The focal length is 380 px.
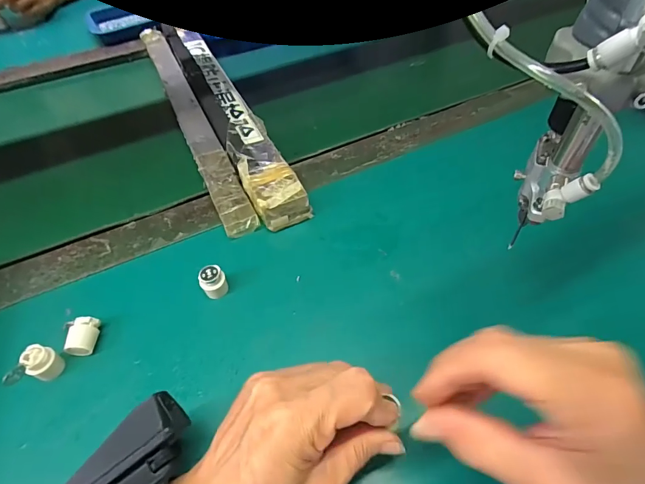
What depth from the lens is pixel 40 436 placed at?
0.273 meters

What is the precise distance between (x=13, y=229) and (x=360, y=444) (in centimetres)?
52.6

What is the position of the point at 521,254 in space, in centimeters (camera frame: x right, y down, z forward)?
(18.0, 1.1, 34.6)

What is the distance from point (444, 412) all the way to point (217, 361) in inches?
7.27

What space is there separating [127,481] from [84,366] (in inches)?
5.25

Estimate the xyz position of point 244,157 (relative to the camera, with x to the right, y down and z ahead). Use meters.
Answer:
(-0.083, -0.090, 0.411)

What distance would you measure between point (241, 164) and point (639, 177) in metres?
0.424

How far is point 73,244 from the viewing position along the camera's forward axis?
1.262ft

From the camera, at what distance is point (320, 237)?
0.375 metres

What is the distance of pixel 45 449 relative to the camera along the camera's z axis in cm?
26.7

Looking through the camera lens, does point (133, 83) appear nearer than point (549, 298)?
No

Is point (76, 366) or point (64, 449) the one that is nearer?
point (64, 449)

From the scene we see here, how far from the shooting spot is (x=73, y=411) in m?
0.281

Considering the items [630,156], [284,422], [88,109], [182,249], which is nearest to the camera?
[284,422]

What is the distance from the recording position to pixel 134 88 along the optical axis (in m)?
1.022

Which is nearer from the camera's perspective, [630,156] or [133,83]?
[630,156]

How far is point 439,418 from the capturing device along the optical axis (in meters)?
0.186

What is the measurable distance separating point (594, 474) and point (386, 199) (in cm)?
29.0

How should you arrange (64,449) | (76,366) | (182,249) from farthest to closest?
1. (182,249)
2. (76,366)
3. (64,449)

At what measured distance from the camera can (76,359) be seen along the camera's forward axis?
307mm

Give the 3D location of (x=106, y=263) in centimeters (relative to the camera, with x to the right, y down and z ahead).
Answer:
(-20.8, 2.1, 36.8)

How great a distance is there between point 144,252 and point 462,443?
0.322 metres

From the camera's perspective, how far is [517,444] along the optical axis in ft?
0.532
